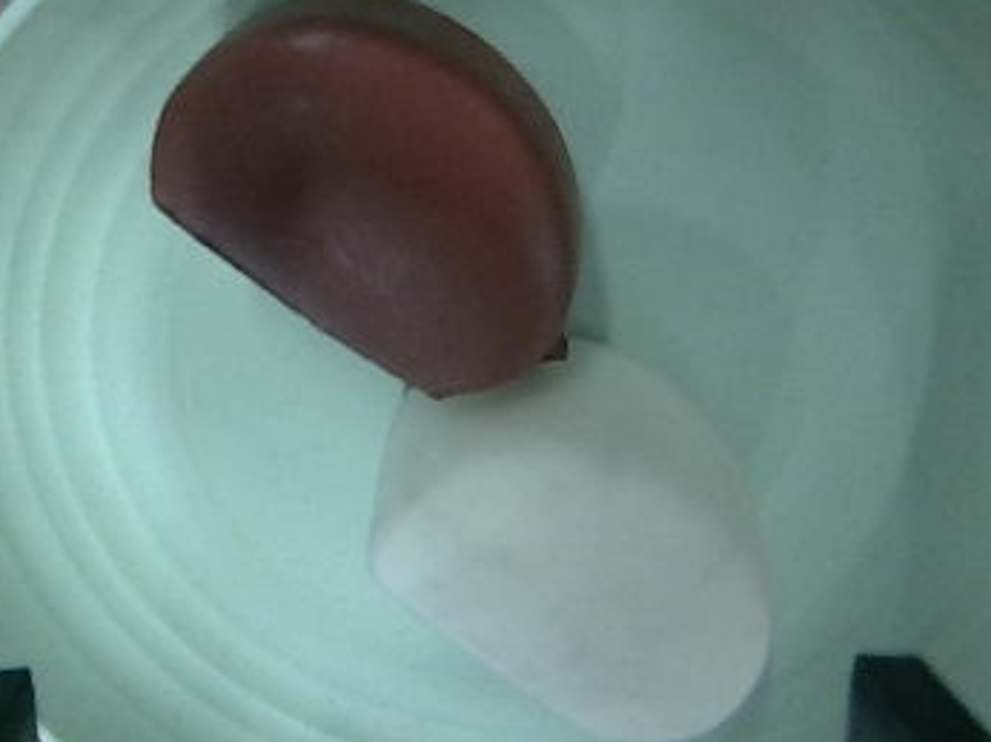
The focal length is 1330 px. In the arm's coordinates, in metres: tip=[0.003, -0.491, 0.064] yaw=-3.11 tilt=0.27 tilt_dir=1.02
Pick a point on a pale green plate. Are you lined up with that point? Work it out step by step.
Pale green plate: at (892, 210)
Spot straight below the gripper: (451, 557)
Error right in the image ≈ 0.062 m
Error up in the image ≈ 0.042 m
Image right, in the arm's axes = (cos(yaw), sin(yaw)) = (cos(-3.11), sin(-3.11)) = (-1.000, -0.032)
Image up, in the arm's axes = (-sin(yaw), cos(yaw)) = (0.032, -1.000)
Move = error right × image right + error up × image up = 0.062 × (-1.000, -0.032) + 0.042 × (0.032, -1.000) = (-0.061, -0.044) m
Goal = tip + move = (0.003, -0.491) + (-0.061, -0.044) = (-0.058, -0.535) m
Length of the move = √((-0.061)² + (-0.044)²) = 0.075 m
Lined up (within 0.02 m)? 0.075 ≥ 0.02, so no
